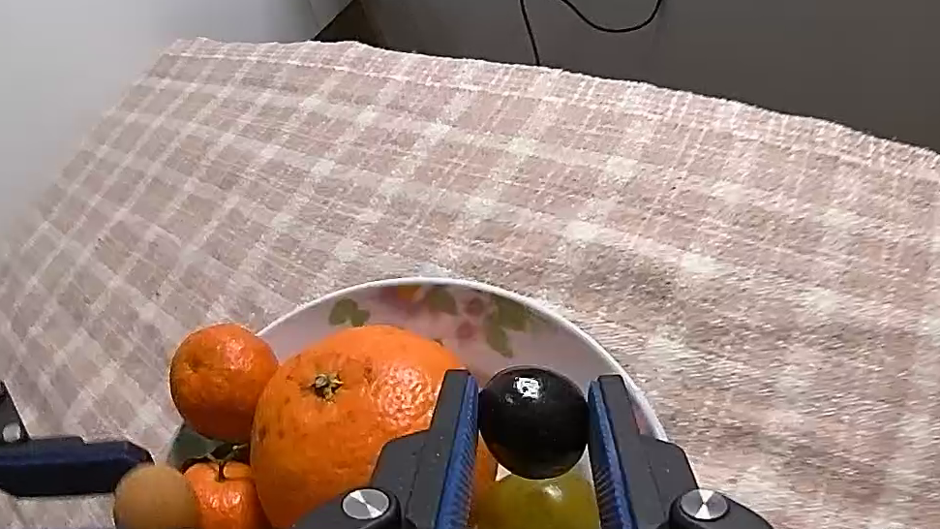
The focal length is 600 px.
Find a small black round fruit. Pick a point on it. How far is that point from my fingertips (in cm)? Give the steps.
Where the fingertips would meet: at (530, 404), depth ≈ 12.9 cm
Small black round fruit: at (534, 423), depth ≈ 11.4 cm
Forward = object depth - fingertip depth = 11.4 - 12.9 = -1.5 cm
Right of the fingertips ≈ 0.1 cm
Down from the fingertips ≈ 0.0 cm
Straight-line distance = √(forward² + right² + down²) = √((-1.5)² + 0.1² + 0.0²) = 1.5 cm
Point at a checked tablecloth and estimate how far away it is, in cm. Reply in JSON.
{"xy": [862, 307], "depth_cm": 19.1}
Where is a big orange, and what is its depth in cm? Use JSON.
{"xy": [353, 419], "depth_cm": 14.0}
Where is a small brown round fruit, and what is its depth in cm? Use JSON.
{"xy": [155, 503], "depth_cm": 12.1}
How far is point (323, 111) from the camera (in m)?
0.332
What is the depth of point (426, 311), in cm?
19.9
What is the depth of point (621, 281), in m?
0.222
